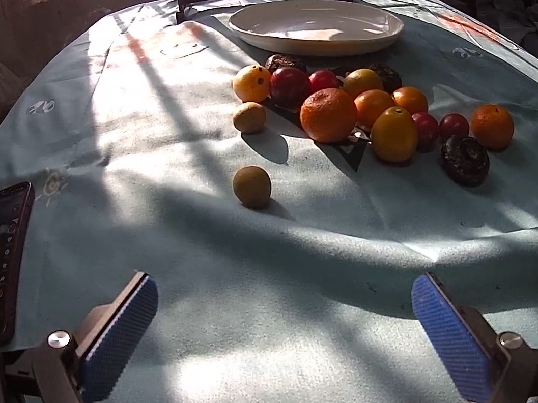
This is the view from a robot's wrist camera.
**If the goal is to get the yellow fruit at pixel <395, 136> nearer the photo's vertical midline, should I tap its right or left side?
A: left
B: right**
B

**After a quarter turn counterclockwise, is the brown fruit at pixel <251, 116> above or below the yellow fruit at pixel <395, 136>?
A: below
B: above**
A

